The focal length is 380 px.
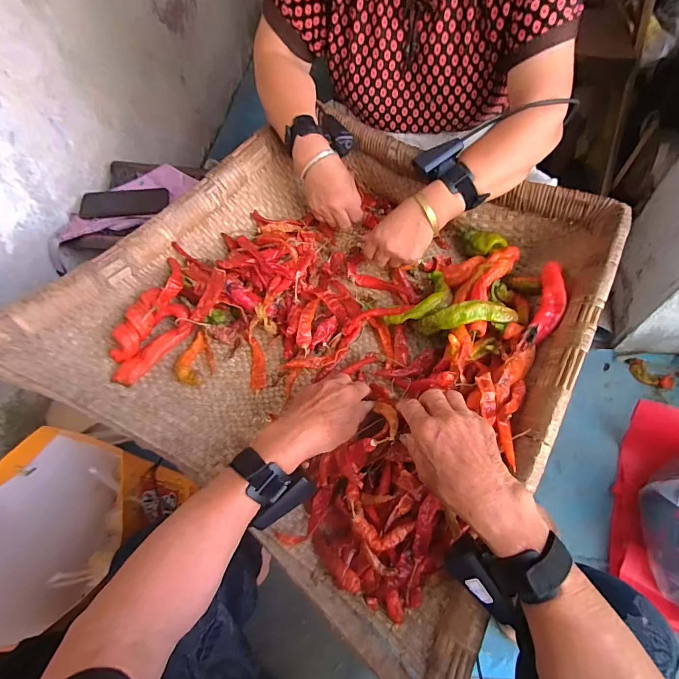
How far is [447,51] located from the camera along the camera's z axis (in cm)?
60.2

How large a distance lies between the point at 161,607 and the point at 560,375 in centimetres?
43.5

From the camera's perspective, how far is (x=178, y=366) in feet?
1.73

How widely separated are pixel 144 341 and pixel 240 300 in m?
0.14

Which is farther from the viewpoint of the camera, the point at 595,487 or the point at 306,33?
the point at 595,487

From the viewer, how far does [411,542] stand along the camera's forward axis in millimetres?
353

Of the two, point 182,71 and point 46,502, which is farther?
point 182,71

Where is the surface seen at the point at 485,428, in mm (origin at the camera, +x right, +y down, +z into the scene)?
(137, 84, 336)

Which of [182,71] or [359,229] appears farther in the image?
[182,71]

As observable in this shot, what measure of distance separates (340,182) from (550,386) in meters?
0.41

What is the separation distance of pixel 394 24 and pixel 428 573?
0.75 metres

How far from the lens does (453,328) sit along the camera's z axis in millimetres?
485

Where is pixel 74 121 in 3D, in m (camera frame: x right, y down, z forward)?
(-0.516, -0.422, 0.838)

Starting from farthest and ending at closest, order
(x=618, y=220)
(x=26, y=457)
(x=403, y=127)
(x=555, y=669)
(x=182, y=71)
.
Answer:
1. (x=182, y=71)
2. (x=403, y=127)
3. (x=26, y=457)
4. (x=618, y=220)
5. (x=555, y=669)

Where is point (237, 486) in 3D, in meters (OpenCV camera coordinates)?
(-0.088, 0.133, 0.342)

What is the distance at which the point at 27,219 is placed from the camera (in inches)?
29.50

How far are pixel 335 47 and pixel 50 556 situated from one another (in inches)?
36.38

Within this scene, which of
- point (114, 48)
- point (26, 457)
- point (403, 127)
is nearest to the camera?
point (26, 457)

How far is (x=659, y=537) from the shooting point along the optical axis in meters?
0.63

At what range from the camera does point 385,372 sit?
50.9cm

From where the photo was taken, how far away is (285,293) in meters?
0.59

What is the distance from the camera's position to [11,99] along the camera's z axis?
0.71m

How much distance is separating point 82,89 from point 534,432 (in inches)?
41.19
